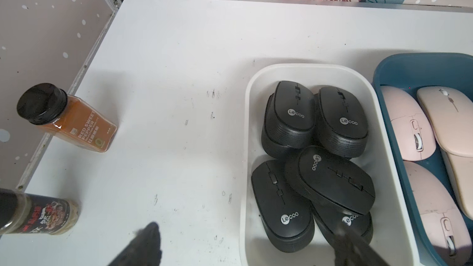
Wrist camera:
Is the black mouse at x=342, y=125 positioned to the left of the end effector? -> no
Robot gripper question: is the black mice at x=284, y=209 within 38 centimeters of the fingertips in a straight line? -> yes
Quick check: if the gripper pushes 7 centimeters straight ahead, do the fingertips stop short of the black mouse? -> yes
